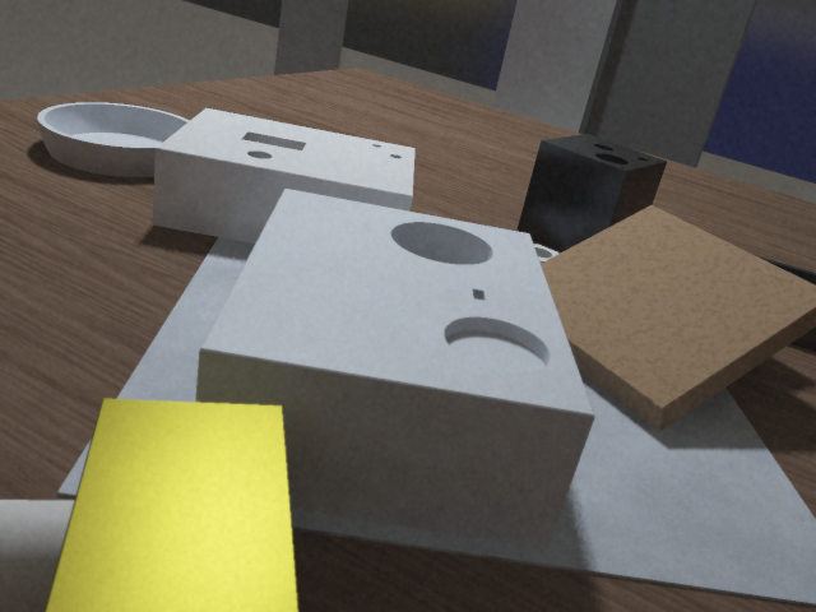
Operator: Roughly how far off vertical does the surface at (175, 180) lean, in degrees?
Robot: 0
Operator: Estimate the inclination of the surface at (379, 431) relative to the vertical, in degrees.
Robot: 0
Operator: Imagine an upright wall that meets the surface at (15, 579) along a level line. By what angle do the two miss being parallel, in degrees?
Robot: 24
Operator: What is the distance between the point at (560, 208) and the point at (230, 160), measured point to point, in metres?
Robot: 0.219
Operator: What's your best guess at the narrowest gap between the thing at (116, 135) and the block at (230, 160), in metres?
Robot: 0.007
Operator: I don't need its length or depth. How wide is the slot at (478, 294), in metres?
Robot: 0.005
